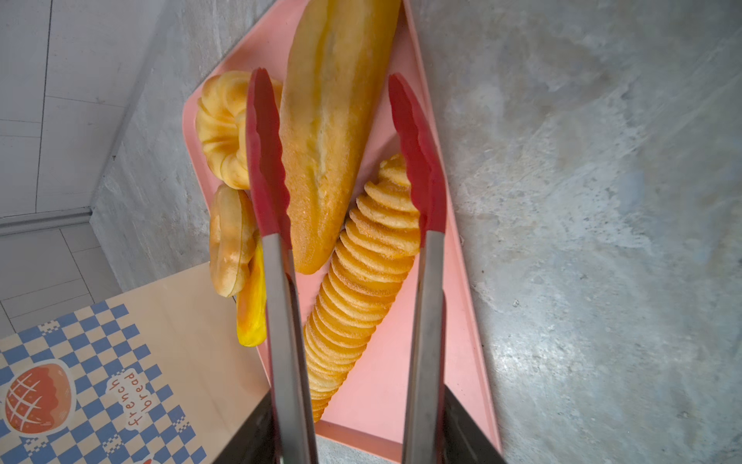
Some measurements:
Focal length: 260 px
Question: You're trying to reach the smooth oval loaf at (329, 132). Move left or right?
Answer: Left

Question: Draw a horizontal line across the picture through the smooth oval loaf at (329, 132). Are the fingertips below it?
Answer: Yes

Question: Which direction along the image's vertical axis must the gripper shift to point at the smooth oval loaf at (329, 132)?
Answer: Up

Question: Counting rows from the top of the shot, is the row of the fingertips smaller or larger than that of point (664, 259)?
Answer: Larger

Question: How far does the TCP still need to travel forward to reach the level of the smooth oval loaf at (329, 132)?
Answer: 10.2 centimetres

